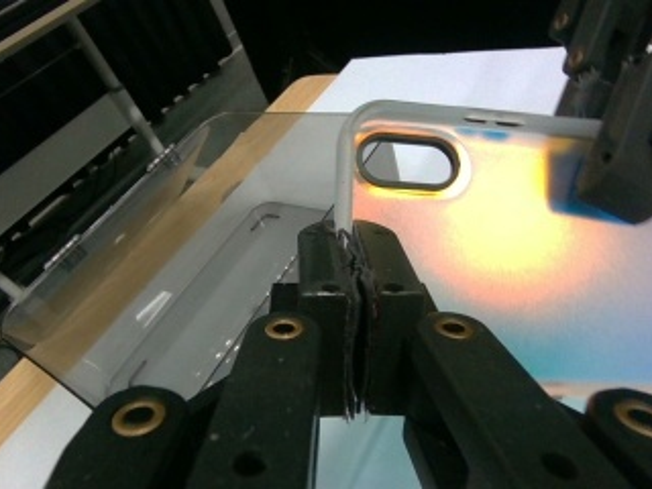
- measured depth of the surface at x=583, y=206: 112mm.
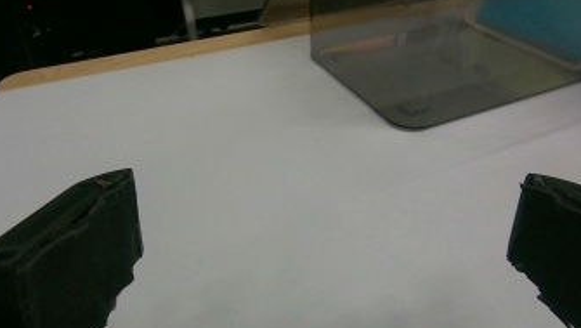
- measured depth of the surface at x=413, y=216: 211mm.
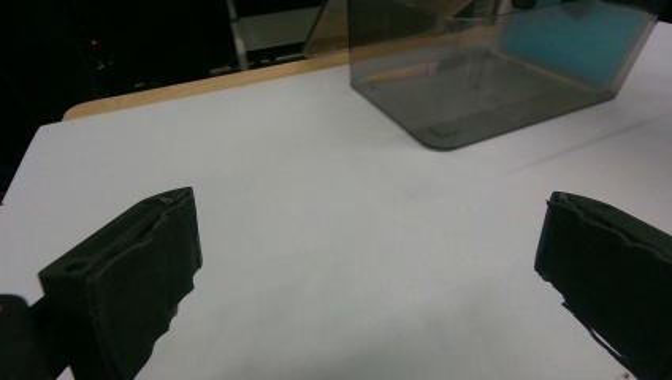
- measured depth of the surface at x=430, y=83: 248mm.
